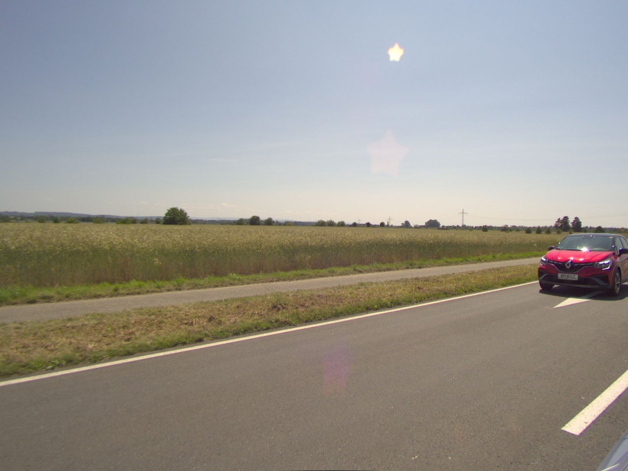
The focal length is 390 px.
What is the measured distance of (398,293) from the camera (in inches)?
370

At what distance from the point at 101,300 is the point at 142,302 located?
117cm

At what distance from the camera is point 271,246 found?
1583 cm

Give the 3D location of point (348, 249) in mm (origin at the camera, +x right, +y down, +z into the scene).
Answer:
(1581, 631, 17654)

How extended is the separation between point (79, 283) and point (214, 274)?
398 cm

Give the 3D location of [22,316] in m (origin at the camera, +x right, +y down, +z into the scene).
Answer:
(-5.52, 1.48, 7.71)

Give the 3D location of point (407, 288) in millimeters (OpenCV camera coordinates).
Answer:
(2492, 1361, 10303)

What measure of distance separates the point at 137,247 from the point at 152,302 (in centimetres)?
386

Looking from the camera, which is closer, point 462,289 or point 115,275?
point 462,289

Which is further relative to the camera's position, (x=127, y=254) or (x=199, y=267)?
(x=199, y=267)

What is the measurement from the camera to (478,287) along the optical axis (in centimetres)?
1079

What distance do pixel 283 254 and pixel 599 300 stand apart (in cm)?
1056

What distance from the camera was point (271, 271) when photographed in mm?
14875

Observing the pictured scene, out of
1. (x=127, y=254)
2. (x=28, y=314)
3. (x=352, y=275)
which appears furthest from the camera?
(x=352, y=275)

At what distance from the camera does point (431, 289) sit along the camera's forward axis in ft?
31.9

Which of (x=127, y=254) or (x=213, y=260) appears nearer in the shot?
(x=127, y=254)

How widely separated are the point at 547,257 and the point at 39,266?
14.0 m

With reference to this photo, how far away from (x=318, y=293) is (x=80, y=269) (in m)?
7.25

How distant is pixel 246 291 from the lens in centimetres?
1069

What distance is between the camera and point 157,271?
41.0 ft

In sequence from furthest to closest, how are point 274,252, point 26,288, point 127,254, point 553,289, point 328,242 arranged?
1. point 328,242
2. point 274,252
3. point 127,254
4. point 553,289
5. point 26,288

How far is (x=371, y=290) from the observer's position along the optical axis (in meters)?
10.0

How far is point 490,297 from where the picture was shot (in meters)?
9.17
